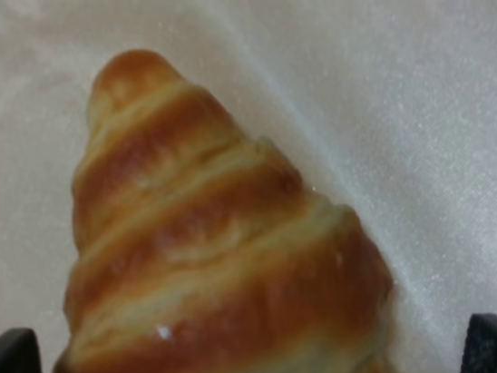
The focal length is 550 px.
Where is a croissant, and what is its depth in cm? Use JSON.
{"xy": [219, 272], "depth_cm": 11.0}
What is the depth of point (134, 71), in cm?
13.0
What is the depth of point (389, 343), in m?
0.16
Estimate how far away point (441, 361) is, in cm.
16.0
